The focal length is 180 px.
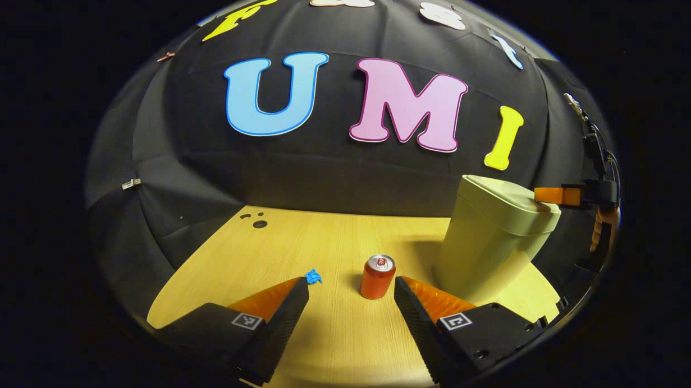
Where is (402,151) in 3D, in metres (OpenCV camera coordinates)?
(0.177, -0.154, 0.529)

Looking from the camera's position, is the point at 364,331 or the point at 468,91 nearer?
the point at 364,331

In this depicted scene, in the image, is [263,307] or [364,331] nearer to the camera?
[263,307]

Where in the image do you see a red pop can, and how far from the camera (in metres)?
(378, 277), 0.293 metres

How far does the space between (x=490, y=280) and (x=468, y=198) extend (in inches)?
7.15

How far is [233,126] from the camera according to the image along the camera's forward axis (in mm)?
464

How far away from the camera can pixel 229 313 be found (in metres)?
0.065

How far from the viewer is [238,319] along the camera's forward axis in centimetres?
6.2

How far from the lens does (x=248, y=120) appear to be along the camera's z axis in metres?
0.463

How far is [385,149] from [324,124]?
0.684 feet

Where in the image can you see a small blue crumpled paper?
(314, 276)

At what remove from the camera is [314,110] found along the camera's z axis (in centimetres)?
47.5

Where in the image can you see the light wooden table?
[326, 341]

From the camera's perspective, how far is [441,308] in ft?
0.272

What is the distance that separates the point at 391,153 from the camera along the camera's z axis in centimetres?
53.8

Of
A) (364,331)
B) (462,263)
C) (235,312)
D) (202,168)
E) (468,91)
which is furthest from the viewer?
(202,168)

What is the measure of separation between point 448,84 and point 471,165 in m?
0.328

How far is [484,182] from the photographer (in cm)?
26.2

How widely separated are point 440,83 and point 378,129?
27.9 centimetres

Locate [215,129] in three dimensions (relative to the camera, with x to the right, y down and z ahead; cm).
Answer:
(-44.8, -25.5, 46.2)

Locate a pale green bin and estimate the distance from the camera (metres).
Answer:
[489,246], 0.209 metres
